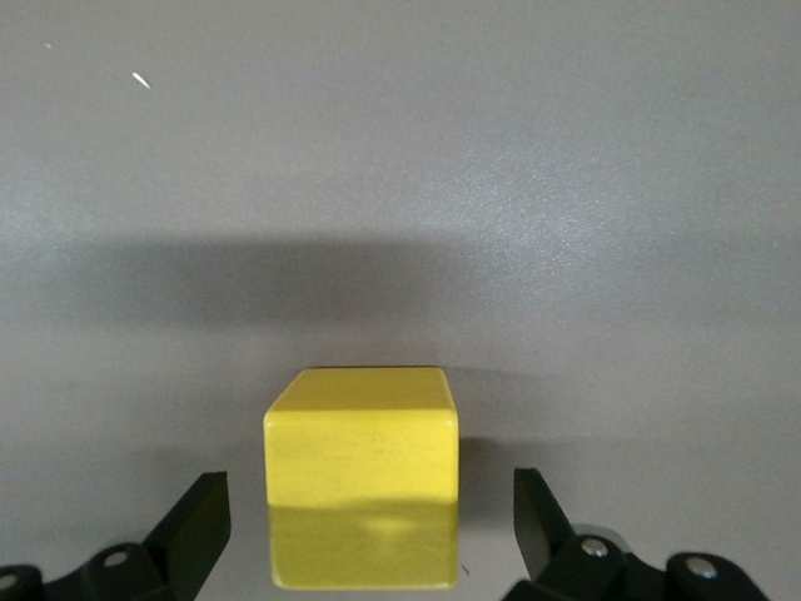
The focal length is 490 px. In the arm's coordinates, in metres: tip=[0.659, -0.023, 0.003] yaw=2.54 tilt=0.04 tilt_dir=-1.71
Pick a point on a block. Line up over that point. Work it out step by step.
Block: pixel (361, 470)
Where the gripper would land: (371, 478)
Gap right in the image ≈ 0.000 m
Gap up in the image ≈ 0.021 m
Image right, in the arm's axes = (cos(yaw), sin(yaw)) = (cos(2.54), sin(2.54)) = (-0.824, 0.566)
Image up, in the arm's axes = (-sin(yaw), cos(yaw)) = (-0.566, -0.824)
Move = gap right × image right + gap up × image up = 0.000 × (-0.824, 0.566) + 0.021 × (-0.566, -0.824) = (-0.012, -0.017) m
New position = tip + move = (0.659, -0.023) + (-0.012, -0.017) = (0.647, -0.040) m
Length of the move = √((-0.012)² + (-0.017)²) = 0.021 m
Lined up before moving (within 0.02 m)? 0.021 ≥ 0.02, so no
